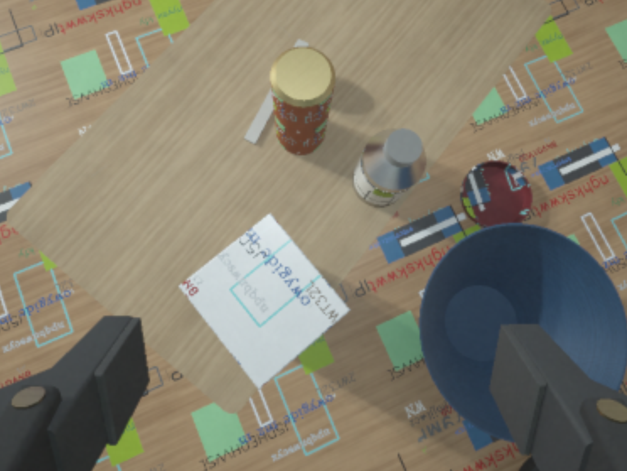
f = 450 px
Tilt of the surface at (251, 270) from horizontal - 0°
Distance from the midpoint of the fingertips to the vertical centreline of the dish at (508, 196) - 23.9 cm
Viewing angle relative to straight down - 8°
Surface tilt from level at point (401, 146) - 0°
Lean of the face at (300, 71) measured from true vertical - 90°
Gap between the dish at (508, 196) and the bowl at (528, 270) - 4.1 cm
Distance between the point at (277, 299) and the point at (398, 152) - 17.2 cm
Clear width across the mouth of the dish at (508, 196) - 7.2 cm
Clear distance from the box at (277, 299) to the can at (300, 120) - 10.1 cm
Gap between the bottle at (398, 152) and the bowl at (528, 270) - 6.3 cm
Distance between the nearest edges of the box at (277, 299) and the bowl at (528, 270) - 7.1 cm
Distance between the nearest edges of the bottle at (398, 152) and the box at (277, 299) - 9.8 cm
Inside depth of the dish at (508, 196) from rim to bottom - 1.2 cm
